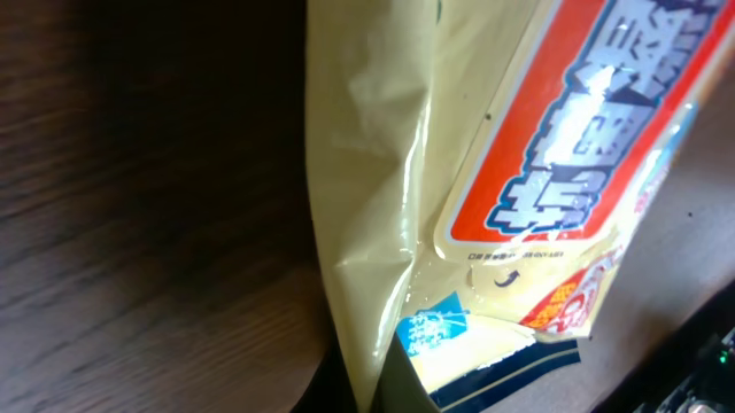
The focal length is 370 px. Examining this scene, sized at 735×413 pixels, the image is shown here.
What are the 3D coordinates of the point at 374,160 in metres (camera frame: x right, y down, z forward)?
(0.001, -0.010, 0.079)

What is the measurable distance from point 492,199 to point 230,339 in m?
0.082

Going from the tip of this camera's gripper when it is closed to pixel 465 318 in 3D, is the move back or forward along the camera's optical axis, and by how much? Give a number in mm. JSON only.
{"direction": "forward", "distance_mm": 36}

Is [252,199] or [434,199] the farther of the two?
[434,199]

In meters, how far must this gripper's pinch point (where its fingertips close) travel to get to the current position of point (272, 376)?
0.030

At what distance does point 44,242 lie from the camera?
2.44 inches

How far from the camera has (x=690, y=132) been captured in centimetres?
18.1

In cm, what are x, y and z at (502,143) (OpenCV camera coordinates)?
(3.8, -1.8, 10.5)

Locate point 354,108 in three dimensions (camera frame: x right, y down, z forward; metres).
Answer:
(-0.003, -0.020, 0.075)

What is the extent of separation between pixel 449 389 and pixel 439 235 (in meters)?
0.071

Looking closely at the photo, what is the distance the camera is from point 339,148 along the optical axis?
0.255 feet

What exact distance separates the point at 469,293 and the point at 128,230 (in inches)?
3.97

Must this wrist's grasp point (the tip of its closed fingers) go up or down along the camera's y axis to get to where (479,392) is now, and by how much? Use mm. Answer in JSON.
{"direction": "down", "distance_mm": 43}

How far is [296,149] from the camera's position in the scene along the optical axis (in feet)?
0.259

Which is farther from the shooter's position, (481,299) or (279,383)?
(481,299)

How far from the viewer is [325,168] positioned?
0.079 meters

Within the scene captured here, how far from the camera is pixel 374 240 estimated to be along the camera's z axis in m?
0.079

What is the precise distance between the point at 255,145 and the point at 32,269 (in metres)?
0.043

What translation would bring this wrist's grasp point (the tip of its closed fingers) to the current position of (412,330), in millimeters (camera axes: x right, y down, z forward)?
(15, 6, 24)

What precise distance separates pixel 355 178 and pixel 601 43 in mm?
85

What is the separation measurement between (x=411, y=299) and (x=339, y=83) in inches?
2.73

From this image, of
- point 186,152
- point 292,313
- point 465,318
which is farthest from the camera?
point 465,318

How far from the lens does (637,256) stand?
0.712ft

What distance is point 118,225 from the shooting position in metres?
0.067

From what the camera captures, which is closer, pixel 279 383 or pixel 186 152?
pixel 186 152

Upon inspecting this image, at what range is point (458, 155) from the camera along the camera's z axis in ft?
0.329

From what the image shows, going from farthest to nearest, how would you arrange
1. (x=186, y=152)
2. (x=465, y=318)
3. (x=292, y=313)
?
(x=465, y=318) > (x=292, y=313) > (x=186, y=152)
